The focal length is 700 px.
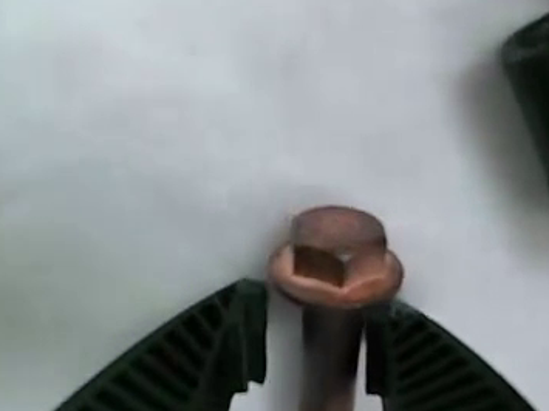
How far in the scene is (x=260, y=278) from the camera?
0.129 metres

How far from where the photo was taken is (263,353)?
12.2cm

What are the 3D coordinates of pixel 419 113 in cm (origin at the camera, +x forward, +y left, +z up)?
(11.6, -2.4, 1.5)

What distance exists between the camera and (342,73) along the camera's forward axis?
11.5cm

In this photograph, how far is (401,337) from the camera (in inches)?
4.42

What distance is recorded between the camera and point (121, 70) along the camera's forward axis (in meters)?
0.117

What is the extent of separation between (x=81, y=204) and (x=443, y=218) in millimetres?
64

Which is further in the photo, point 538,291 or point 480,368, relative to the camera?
point 538,291

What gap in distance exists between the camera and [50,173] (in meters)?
0.124

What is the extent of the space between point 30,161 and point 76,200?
10 mm

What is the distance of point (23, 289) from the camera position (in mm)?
133

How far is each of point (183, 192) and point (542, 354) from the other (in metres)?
0.073

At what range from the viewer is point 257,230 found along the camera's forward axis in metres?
0.125

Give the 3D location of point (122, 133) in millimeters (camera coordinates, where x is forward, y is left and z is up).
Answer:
(121, 26, 12)

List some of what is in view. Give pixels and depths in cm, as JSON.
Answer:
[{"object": "copper bolt", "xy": [333, 295], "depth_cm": 11.2}]

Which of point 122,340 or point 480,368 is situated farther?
point 122,340

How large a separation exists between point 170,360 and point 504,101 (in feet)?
0.225
